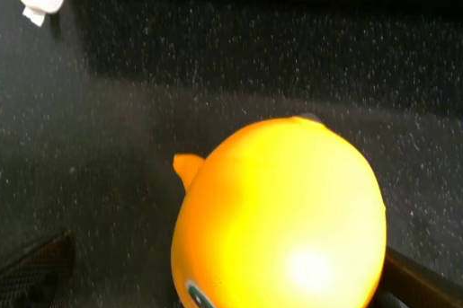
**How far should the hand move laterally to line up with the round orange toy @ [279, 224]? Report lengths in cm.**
right 2.0

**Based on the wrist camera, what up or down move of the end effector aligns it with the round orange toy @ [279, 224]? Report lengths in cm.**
up 3.1

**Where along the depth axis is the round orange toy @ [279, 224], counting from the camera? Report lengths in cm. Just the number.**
7.0

